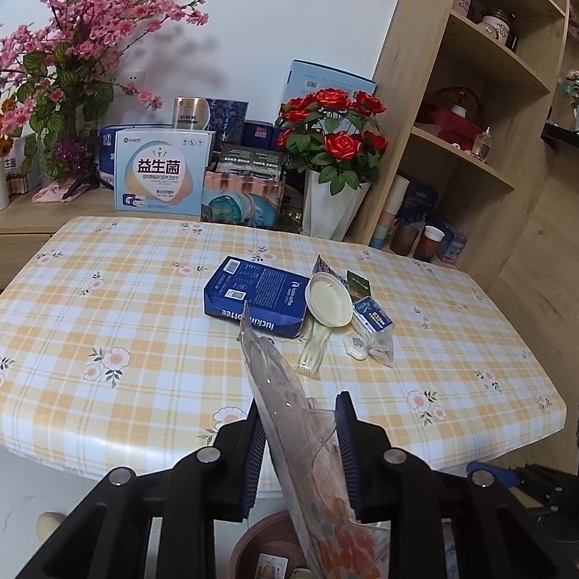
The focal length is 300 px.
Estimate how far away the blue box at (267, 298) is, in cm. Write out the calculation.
Physical span ≈ 15.4 cm
Opposite edges: (208, 281), (305, 310)
Span in the image = √((305 − 208)² + (310 − 281)²) = 101 px
Depth = focal length × physical span ÷ span in the image = 300 × 15.4 ÷ 101 = 45.7 cm
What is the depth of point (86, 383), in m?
0.29
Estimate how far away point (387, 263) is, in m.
0.74
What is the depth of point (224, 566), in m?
0.52
